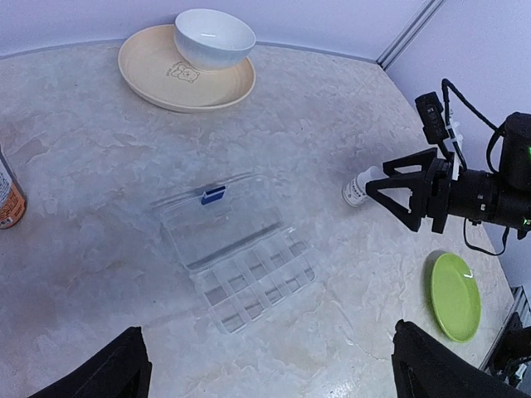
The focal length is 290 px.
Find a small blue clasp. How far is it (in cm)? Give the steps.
Position in the image: (213, 196)
Edge pixels: (201, 199), (224, 191)
Span in pixels = √((224 - 201)² + (199 - 191)²) = 24 px
True span ≈ 2.6 cm
Depth = focal length · true span / span in pixels = 290 · 2.6 / 24 = 31.4 cm
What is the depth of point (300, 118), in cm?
44.2
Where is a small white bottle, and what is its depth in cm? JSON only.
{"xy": [356, 189], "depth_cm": 37.0}
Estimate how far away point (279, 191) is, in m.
0.356
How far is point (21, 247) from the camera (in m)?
0.205
